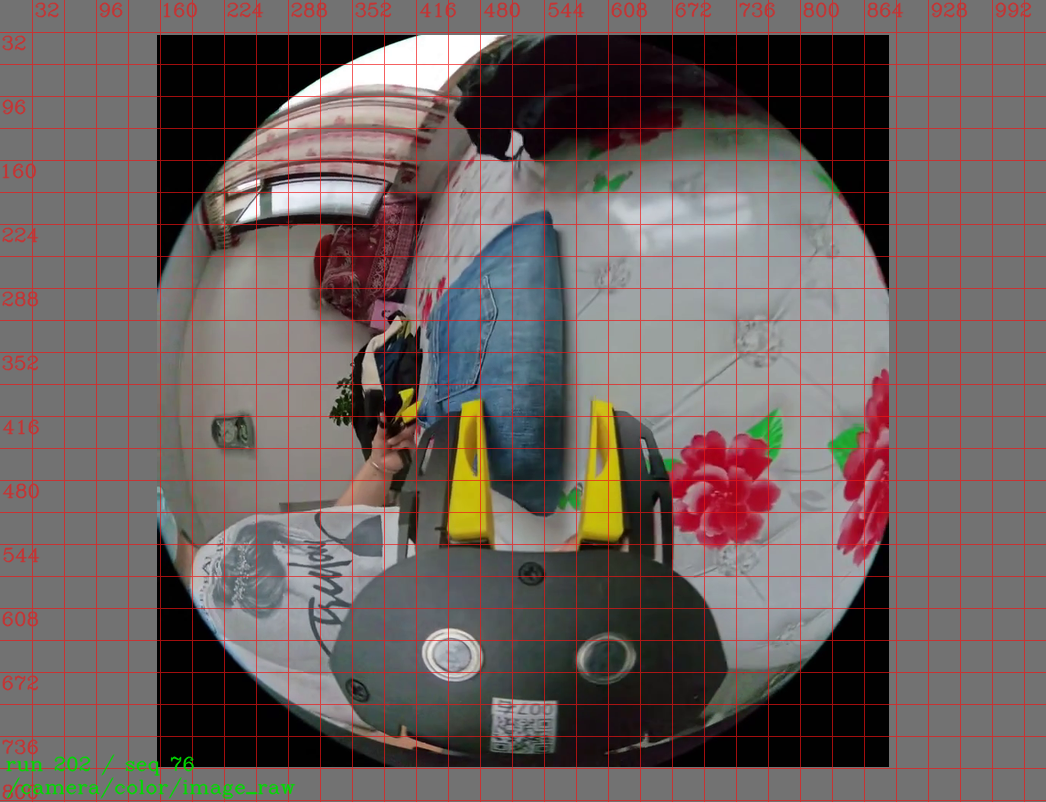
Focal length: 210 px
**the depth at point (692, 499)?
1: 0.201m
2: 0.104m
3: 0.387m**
2

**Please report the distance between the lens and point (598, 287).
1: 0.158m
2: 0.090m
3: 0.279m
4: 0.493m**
1

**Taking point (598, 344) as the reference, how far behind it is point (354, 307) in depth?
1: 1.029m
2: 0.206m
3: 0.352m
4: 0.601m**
1

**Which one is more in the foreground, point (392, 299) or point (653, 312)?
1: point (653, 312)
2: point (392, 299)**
1

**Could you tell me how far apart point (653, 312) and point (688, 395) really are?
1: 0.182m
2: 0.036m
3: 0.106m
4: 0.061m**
4

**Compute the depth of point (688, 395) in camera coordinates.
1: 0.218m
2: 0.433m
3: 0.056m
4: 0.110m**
4

